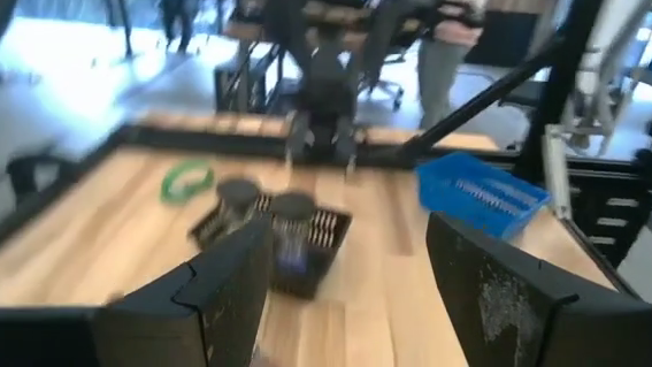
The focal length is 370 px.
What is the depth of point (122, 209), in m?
0.515
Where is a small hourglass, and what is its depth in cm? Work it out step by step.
Pixel: (292, 205)
Edges: (283, 266), (295, 192)
Span in the image = sqrt((295 - 283)^2 + (266 - 192)^2) = 75 px
Physical span: about 7.5 cm
Distance = focal length * physical span / span in the image = 370 * 7.5 / 75 = 37.0 cm
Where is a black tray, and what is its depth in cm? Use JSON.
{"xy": [292, 282], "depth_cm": 37.8}
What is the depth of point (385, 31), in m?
0.328
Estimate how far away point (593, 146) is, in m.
2.141
